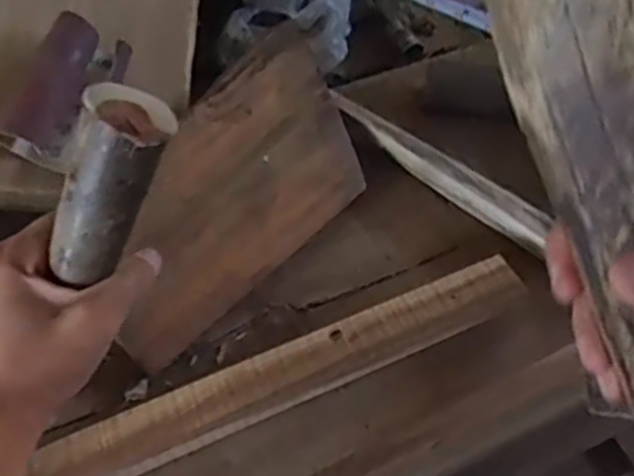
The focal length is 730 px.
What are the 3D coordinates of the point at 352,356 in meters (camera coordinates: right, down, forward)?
(0.022, 0.074, 0.455)

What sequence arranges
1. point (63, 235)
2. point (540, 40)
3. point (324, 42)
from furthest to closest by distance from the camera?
point (324, 42) > point (63, 235) > point (540, 40)

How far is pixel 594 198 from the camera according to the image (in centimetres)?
19.4

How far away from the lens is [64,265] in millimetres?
322

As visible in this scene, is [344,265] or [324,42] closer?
[344,265]

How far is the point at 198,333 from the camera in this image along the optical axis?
0.484 meters

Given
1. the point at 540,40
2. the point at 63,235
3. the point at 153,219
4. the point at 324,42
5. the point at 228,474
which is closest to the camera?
the point at 540,40

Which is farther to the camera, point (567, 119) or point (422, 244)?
point (422, 244)

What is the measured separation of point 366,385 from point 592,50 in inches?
12.89

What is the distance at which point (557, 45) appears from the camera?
7.13 inches

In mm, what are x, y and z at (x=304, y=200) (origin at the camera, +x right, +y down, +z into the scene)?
(-8, -27, 527)

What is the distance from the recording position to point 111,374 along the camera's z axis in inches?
18.51

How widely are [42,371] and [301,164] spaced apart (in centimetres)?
27.3

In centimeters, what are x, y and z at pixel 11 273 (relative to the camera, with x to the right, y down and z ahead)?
(-13.2, 1.6, 32.4)

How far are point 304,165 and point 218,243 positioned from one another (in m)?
0.088

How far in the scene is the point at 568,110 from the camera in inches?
7.33

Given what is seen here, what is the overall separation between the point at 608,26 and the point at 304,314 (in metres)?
0.358

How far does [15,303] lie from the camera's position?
32.2 cm

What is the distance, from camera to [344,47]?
65.2 cm

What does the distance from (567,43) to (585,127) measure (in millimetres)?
22

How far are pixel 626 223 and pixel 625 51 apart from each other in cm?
4.7

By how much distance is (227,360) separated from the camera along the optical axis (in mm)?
483

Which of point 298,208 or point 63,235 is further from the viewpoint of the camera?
point 298,208
